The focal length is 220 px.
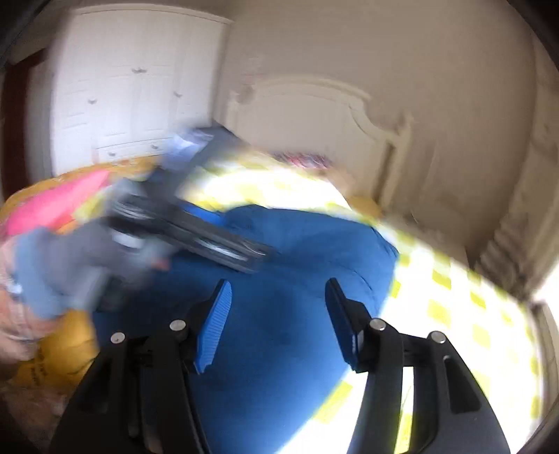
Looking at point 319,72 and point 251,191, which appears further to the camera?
point 319,72

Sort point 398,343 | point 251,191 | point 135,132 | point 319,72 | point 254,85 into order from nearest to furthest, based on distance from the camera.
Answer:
point 398,343
point 251,191
point 319,72
point 254,85
point 135,132

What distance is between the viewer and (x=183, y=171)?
0.448 ft

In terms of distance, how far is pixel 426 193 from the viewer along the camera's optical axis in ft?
3.159

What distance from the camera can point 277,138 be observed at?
4.806 ft

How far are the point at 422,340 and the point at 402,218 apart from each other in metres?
1.101

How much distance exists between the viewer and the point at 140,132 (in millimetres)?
1702

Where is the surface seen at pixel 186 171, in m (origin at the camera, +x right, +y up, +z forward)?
(-0.065, 0.041, 0.138)

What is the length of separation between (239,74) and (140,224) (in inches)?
78.26

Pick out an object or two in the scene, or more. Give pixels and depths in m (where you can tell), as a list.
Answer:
- jacket (307, 244)
- yellow bag (66, 349)
- white wardrobe (133, 87): 1.418 m

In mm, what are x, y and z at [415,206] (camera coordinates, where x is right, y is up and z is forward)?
(755, 132, 1024)

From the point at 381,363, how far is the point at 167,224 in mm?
142

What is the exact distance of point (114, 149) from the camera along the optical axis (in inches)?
63.11

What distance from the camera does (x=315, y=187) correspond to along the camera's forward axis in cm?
58.9

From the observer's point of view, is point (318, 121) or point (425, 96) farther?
point (318, 121)

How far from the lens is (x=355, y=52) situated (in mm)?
922

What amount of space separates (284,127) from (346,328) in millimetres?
1526

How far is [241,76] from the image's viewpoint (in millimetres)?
1523
